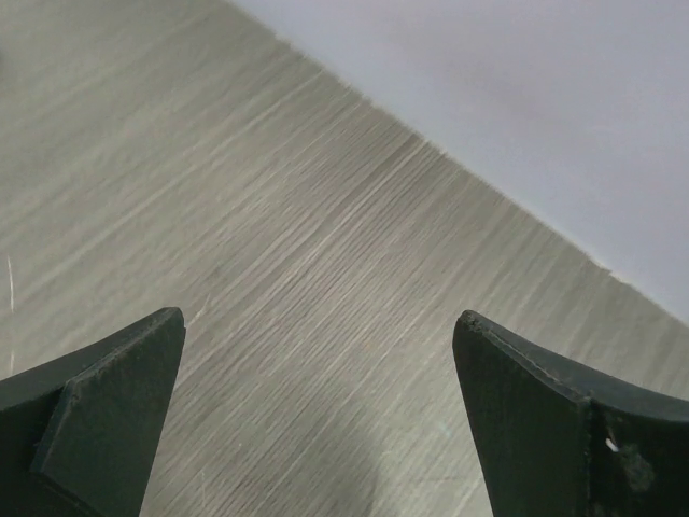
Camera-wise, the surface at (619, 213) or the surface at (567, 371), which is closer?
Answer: surface at (567, 371)
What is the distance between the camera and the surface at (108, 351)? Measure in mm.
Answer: 102
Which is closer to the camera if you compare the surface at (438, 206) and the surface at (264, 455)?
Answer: surface at (264, 455)
